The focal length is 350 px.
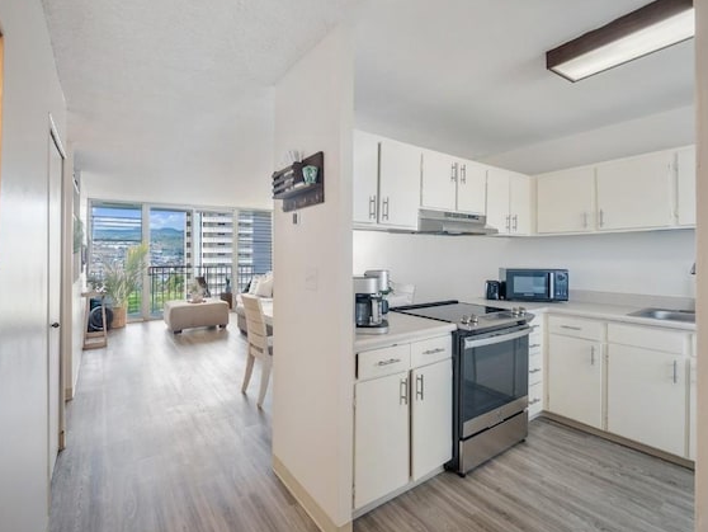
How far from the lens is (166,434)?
2.59 meters

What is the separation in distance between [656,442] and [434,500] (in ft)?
5.36

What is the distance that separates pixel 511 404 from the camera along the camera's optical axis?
2547 mm

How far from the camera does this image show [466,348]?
2229mm

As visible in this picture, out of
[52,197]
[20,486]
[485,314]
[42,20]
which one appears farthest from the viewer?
[485,314]

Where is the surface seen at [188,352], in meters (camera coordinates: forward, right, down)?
(4.67, -2.24, 1.15)

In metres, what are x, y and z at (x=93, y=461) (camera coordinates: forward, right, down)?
(2.23, -1.69, 1.26)

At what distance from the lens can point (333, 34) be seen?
1647 millimetres

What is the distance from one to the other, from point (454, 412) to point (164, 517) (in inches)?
66.7

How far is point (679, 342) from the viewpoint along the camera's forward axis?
7.79 ft

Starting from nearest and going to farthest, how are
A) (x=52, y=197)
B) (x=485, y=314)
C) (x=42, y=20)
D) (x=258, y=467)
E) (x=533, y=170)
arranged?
(x=42, y=20), (x=52, y=197), (x=258, y=467), (x=485, y=314), (x=533, y=170)

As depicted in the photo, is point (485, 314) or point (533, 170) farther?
point (533, 170)

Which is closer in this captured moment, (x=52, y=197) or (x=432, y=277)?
(x=52, y=197)

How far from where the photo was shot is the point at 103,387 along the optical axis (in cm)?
340

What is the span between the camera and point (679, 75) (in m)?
2.30

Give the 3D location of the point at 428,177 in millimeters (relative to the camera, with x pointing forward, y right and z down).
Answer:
(2566, 535, -653)

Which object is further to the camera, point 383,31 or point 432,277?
point 432,277

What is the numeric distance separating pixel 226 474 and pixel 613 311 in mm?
2990

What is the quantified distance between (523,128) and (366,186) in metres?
1.96

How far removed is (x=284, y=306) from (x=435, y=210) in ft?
4.31

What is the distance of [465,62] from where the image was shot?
2.07 m

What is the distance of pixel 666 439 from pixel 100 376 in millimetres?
4932

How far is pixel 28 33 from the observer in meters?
1.19
